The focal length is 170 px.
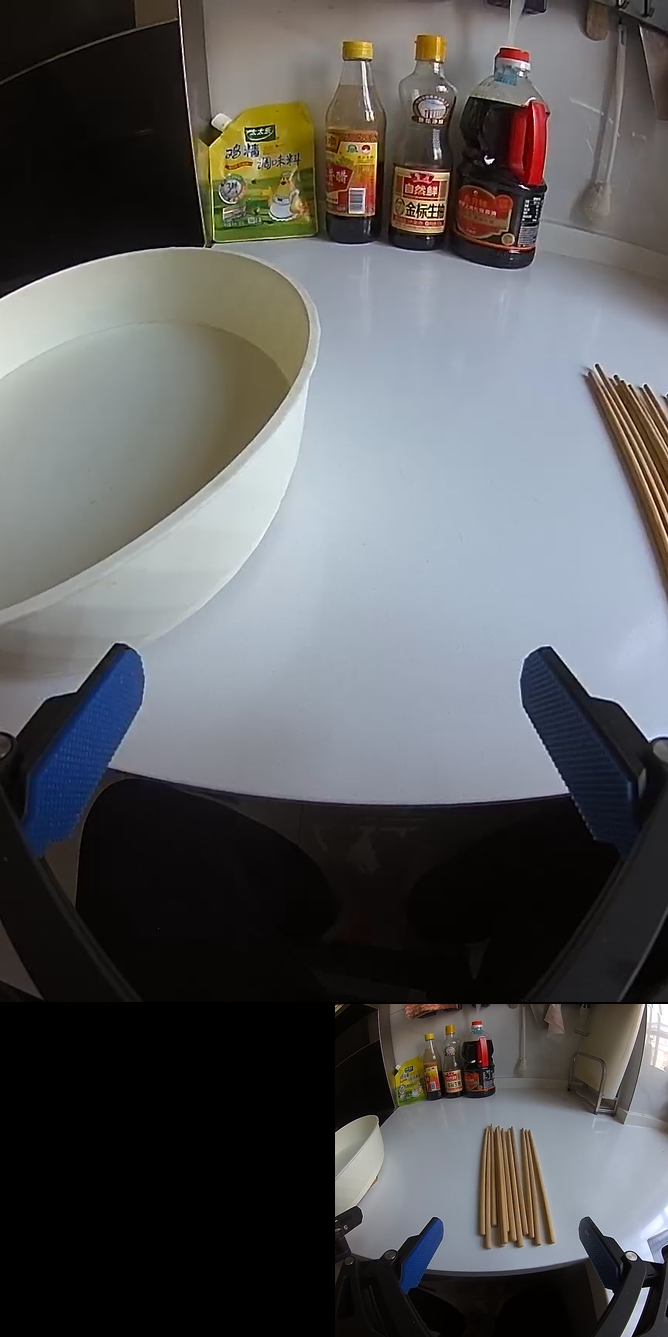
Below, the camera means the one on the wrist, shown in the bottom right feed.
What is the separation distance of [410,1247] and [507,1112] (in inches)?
15.75

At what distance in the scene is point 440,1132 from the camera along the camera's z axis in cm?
36.2

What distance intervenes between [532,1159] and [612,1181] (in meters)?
0.15

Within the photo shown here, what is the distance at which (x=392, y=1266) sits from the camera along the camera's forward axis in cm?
5.8

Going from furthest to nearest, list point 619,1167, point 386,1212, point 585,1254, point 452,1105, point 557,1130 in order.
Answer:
point 452,1105 > point 557,1130 > point 619,1167 > point 386,1212 > point 585,1254

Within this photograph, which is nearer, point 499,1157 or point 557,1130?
point 499,1157

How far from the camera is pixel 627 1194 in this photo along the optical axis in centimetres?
21.8

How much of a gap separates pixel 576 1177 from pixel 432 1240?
0.23 m

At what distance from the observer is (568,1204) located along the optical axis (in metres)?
0.21

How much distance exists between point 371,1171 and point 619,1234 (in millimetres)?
403

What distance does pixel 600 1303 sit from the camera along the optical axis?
124mm

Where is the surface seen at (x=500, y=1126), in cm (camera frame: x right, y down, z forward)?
(-0.4, -9.7, 36.3)

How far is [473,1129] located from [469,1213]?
8.14 inches

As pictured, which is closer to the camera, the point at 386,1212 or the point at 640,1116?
the point at 386,1212

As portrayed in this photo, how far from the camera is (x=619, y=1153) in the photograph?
293 millimetres

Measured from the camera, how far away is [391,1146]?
1.109 feet

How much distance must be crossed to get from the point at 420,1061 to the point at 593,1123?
61.3 cm

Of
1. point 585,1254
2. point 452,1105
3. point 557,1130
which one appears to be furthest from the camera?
point 452,1105

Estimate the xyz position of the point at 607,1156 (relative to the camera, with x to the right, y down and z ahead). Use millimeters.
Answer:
(208, -29, 286)

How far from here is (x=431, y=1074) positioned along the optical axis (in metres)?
0.46

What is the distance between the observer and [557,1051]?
47.5 centimetres

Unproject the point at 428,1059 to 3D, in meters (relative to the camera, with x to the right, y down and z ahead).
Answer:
(-0.241, -0.364, 0.426)

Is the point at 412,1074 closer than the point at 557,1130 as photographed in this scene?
No
